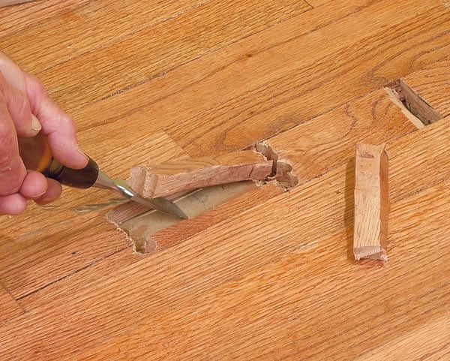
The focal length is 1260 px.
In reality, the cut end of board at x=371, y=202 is 0.04 meters wide.
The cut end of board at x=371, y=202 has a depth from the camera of 1.34 meters.
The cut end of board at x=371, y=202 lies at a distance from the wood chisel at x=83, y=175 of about 0.30 meters.
